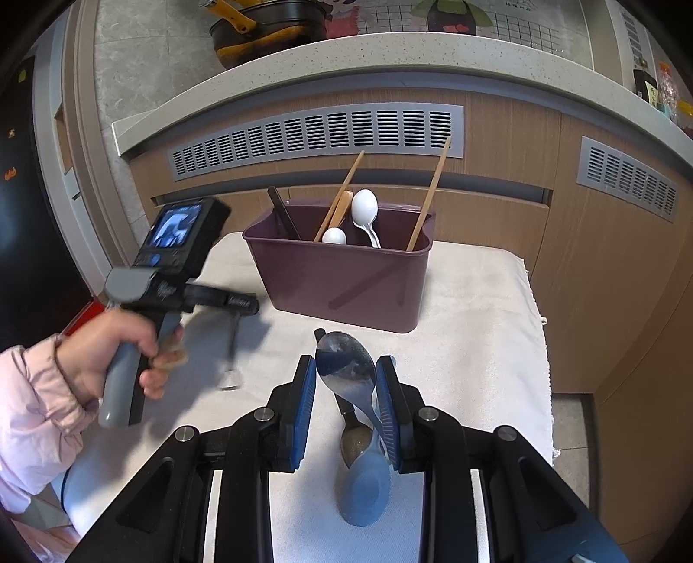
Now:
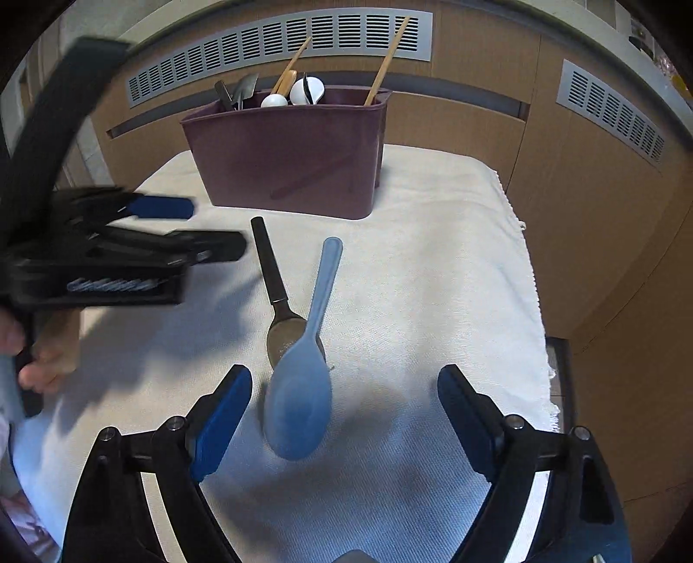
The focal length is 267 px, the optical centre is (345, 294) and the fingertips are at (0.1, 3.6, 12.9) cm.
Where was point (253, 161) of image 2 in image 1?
[315, 282]
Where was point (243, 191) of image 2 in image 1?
[303, 300]
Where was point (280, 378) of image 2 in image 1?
[356, 474]
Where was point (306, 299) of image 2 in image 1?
[369, 410]
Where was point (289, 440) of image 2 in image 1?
[360, 514]
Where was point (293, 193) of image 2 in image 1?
[349, 302]
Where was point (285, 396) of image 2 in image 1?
[359, 485]
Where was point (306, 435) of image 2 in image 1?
[373, 510]
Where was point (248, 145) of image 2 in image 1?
[310, 268]
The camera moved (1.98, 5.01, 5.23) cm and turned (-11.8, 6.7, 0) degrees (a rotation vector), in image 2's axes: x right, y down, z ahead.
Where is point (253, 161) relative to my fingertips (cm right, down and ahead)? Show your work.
Same point in image 1: (315, 282)
Lens distortion: too large to triangulate
Depth by eye ≈ 20.0 cm
Right of the camera ≈ -7.9 cm
Down from the camera ≈ -11.4 cm
Offset = (right, down, depth) − fingertips = (-7.9, -11.4, 20.0) − (0.1, 3.6, 12.9) = (-8.0, -15.0, 7.1) cm
Between the fingers? no
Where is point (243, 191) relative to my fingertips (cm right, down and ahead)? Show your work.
Same point in image 1: (303, 300)
Lens distortion: too large to triangulate
Depth by eye ≈ 23.1 cm
Right of the camera ≈ -9.8 cm
Down from the camera ≈ -9.9 cm
Offset = (right, down, depth) − fingertips = (-9.8, -9.9, 23.1) − (0.1, 3.6, 12.9) = (-9.9, -13.5, 10.2) cm
Between the fingers? no
